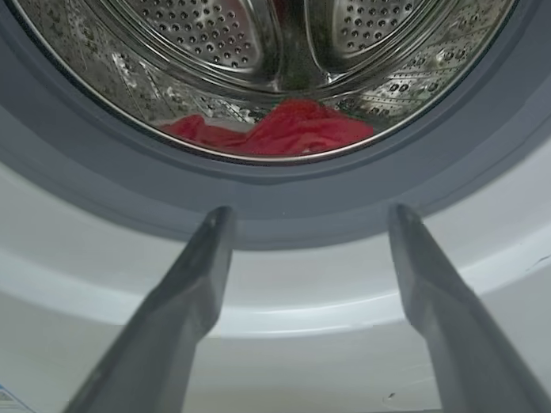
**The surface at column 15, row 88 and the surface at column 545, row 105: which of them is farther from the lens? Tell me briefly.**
The surface at column 15, row 88 is further.

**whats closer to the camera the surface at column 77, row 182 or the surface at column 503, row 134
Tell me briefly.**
The surface at column 503, row 134, I think.

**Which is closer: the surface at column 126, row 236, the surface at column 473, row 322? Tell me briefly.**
The surface at column 473, row 322 is closest.

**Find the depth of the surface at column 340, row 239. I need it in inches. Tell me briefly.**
About 10.5 inches from the camera.

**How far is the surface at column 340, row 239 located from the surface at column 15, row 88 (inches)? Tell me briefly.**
8.1 inches

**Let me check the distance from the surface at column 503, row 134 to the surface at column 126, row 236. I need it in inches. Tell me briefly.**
It's about 9.5 inches.

